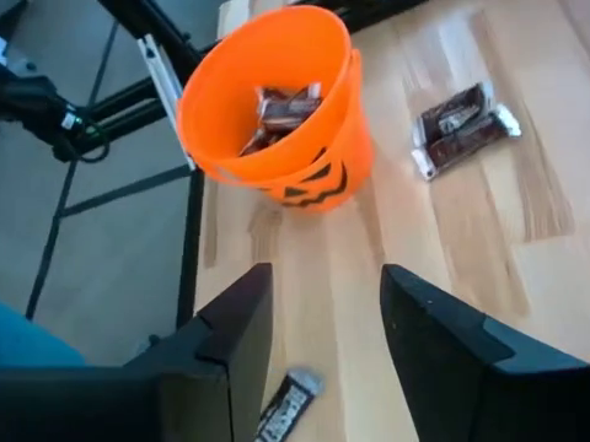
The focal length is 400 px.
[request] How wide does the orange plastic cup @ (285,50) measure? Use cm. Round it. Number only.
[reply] 14
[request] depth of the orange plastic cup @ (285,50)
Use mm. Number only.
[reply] 343
